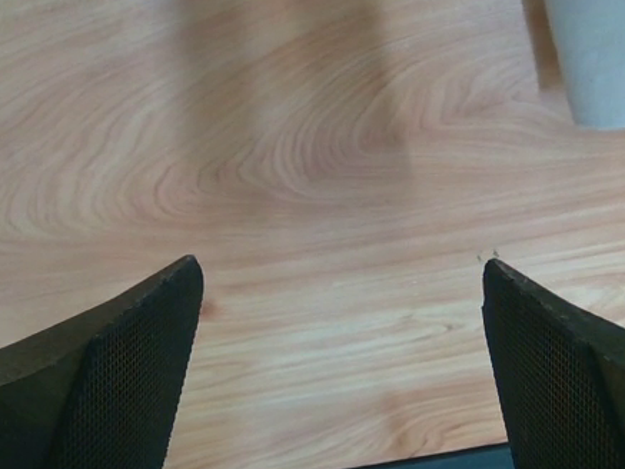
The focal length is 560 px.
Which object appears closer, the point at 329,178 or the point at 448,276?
the point at 329,178

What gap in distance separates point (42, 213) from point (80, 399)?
5.00 inches

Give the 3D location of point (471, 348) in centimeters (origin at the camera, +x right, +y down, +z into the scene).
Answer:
(6.5, 4.6, 22.8)

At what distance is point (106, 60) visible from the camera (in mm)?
164

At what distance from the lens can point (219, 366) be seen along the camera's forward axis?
0.773 ft

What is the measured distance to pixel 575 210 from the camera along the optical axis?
19.0 cm

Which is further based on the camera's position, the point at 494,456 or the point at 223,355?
the point at 494,456

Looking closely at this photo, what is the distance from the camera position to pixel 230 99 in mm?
170

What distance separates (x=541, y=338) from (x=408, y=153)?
0.291 feet

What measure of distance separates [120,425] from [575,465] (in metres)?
0.077

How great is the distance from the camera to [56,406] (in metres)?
0.079

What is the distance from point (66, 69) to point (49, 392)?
119 millimetres

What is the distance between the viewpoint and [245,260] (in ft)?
0.672

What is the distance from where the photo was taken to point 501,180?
184 mm

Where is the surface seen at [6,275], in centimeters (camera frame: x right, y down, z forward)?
(-11.2, 1.5, 21.0)

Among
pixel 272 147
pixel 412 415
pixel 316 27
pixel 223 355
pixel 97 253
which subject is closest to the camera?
pixel 316 27

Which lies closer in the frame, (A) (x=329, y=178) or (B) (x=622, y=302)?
(A) (x=329, y=178)

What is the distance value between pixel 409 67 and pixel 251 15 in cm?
4.9

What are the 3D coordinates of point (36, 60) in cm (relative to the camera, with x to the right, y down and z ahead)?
(-8.1, -5.1, 16.4)

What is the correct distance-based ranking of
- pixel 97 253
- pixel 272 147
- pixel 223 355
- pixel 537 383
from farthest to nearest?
pixel 223 355 → pixel 97 253 → pixel 272 147 → pixel 537 383

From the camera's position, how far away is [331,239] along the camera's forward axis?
199mm

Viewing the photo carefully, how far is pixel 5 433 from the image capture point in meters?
0.068

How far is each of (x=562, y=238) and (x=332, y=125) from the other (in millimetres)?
94
